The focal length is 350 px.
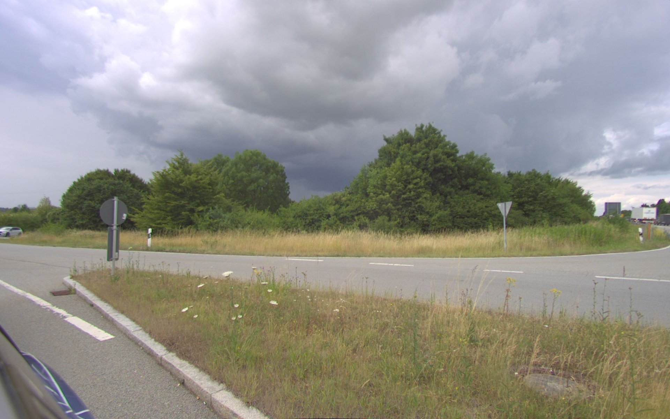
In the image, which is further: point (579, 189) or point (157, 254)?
point (579, 189)

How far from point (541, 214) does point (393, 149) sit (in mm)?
15025

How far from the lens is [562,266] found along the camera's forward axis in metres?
10.7

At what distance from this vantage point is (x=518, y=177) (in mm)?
34145

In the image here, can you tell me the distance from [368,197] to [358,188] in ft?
8.78

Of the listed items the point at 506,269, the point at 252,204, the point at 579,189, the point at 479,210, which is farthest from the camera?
the point at 579,189

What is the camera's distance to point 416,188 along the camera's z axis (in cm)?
2769

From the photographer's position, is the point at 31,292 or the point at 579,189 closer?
the point at 31,292

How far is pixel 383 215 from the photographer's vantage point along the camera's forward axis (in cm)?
2709

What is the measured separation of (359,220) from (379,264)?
50.7ft

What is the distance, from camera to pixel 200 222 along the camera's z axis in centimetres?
2512

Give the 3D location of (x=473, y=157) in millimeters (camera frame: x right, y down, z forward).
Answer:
(12992, -4494, 31574)

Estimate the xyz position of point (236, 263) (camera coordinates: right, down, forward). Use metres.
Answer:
(-3.09, 1.79, 11.56)

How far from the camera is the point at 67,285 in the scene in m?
7.06

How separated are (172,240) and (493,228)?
20189mm

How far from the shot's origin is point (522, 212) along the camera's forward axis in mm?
28823

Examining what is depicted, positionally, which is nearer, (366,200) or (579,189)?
(366,200)

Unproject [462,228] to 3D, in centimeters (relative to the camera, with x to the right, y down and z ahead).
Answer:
(1034, 152, 2719)

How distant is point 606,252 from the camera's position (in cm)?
1546

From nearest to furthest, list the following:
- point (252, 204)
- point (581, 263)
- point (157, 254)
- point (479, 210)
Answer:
point (581, 263)
point (157, 254)
point (479, 210)
point (252, 204)

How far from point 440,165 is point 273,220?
47.1 feet

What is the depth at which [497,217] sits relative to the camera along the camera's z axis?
90.8 ft

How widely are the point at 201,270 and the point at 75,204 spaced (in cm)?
3531
